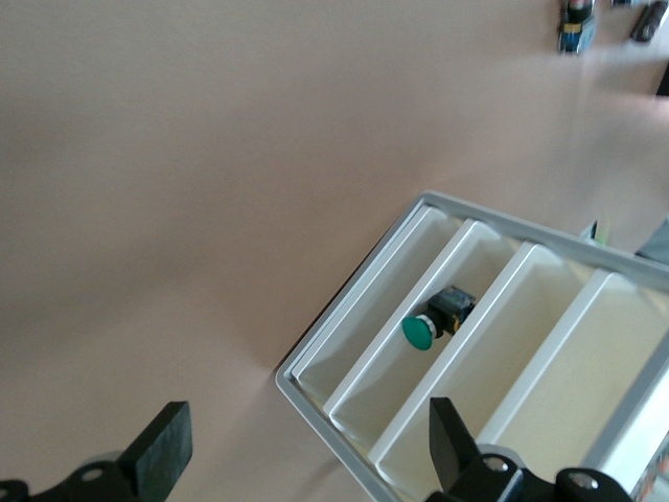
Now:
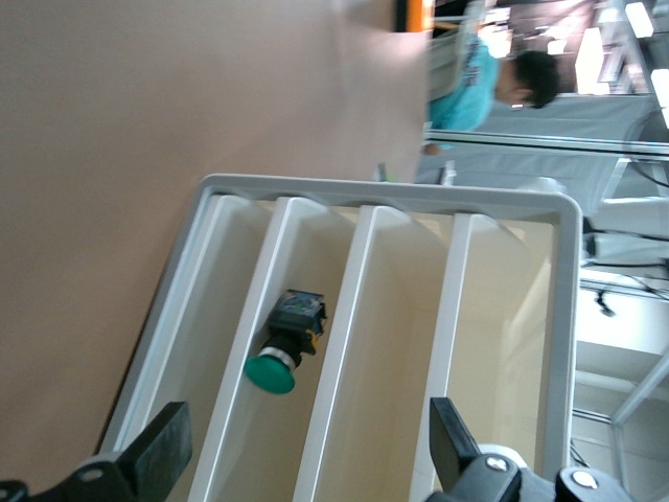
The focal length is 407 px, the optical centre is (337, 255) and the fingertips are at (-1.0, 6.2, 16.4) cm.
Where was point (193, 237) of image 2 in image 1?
[400, 231]
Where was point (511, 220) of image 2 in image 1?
[657, 291]
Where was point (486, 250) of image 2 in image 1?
[614, 305]
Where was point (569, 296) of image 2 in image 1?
[657, 370]
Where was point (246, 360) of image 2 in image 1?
[405, 317]
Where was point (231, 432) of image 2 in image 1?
[377, 362]
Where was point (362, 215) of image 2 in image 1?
[521, 248]
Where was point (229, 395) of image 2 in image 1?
[384, 336]
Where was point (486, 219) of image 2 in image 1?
[625, 281]
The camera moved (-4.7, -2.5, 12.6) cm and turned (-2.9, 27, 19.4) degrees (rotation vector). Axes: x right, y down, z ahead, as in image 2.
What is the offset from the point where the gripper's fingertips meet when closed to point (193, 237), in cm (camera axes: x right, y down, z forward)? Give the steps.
Match in image 1: (400, 231)
Lens distortion: small, but the shift is too small to rely on once the turn is undone
Estimated depth ≈ 33.0 cm
Right of the camera = (x − centre x) × depth / focal length = (193 − 337) × 33.0 / 407 = -11.7 cm
Down from the camera = (y − centre y) × depth / focal length = (237 − 255) × 33.0 / 407 = -1.5 cm
From the fingertips = (right, down, depth) − fingertips = (-11.7, -1.5, 33.0) − (-1.0, 6.2, 16.4) = (-10.7, -7.7, 16.6) cm
If I closed now, would that point be between the fingertips? no
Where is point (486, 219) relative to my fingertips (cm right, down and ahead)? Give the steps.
Match in image 1: (625, 281)
Lens distortion: small
Corrected for the turn = (625, 281) rotated by (2.9, -27, -19.4) degrees = (390, 206)
Parallax in x = 390 − 486 = -96 px
Pixels from centre = 390 − 337 = 53 px
Depth = (focal length × move right − pixels from centre × move ahead) / parallax = (407 × (-4.7) − 53 × 12.6) / (-96) = (-1912.9 − 667.8) / (-96) = -2580.7 / (-96) = 26.9 cm
Right of the camera = (x − centre x) × depth / focal length = (486 − 337) × 26.9 / 407 = 9.8 cm
Down from the camera = (y − centre y) × depth / focal length = (219 − 255) × 26.9 / 407 = -2.4 cm
From the fingertips = (right, down, depth) − fingertips = (9.8, -2.4, 26.9) − (-1.0, 6.2, 16.4) = (10.8, -8.6, 10.5) cm
If I closed now, would that point be between the fingertips? no
